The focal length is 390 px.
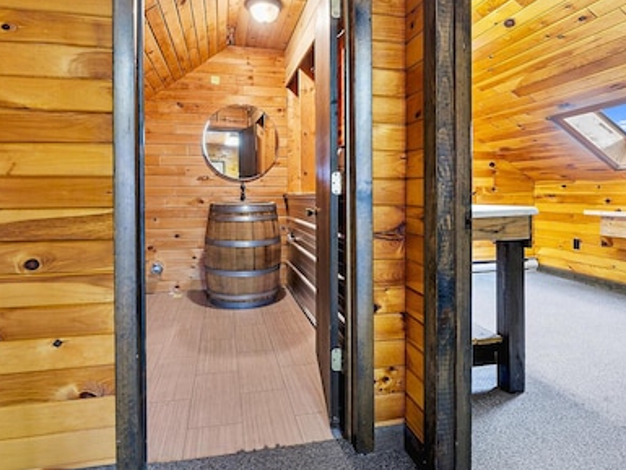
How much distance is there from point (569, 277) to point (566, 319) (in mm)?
1542

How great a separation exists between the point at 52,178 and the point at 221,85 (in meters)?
2.63

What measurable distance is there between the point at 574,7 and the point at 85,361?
289 centimetres

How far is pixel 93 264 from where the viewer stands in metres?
1.18

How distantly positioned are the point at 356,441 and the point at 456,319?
22.9 inches

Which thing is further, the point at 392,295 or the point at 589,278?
the point at 589,278

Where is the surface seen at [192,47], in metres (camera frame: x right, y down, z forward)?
(-0.98, -1.52, 2.91)

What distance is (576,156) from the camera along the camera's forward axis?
3601mm

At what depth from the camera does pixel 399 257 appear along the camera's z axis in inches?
57.2

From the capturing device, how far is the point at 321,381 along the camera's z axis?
192cm

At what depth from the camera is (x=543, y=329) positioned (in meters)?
2.74

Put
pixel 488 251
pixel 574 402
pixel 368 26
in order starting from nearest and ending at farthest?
pixel 368 26 → pixel 574 402 → pixel 488 251

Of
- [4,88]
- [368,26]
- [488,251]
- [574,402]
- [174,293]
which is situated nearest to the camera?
[4,88]

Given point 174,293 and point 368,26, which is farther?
point 174,293

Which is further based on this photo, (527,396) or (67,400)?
(527,396)

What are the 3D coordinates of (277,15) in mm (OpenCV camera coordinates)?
(-270, -1619, 2651)

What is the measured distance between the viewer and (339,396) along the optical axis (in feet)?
5.28

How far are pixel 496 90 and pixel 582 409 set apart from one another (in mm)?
2487

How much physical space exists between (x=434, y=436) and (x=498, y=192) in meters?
3.87

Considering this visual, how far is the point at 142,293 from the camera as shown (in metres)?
1.27

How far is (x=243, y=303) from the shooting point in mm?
2974

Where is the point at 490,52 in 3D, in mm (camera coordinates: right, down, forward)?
(1325, -1387, 2838)

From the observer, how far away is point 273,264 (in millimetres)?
2969
